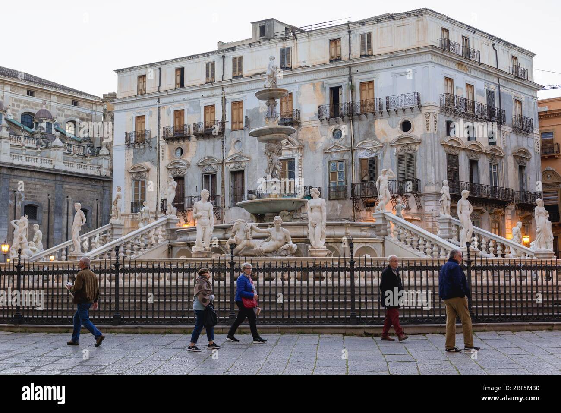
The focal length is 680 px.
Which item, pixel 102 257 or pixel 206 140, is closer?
pixel 102 257

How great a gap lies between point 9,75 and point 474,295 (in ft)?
141

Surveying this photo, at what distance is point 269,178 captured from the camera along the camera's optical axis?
23.3 metres

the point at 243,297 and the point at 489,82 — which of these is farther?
the point at 489,82

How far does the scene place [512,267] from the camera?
13.9 metres

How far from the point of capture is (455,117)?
3694 centimetres

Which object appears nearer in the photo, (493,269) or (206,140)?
(493,269)

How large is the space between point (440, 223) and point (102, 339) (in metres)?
17.1

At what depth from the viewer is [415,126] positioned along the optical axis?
35.8 meters

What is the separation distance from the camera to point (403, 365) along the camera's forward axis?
975 centimetres

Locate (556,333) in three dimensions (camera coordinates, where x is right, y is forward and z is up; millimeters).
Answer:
(5316, 13172, -2449)

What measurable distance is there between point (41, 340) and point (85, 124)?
42448mm

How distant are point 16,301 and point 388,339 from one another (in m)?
8.25

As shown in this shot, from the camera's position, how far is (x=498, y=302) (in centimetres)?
1412

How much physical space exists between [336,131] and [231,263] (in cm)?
2529

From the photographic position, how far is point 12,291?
15.3 metres

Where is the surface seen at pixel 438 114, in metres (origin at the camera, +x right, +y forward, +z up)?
(8.29, 35.91, 4.84)

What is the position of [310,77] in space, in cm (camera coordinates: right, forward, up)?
(171, 3909, 739)

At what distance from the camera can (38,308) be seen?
15094 millimetres

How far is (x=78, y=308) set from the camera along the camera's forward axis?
40.4 feet

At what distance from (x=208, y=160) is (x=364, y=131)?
9957 mm
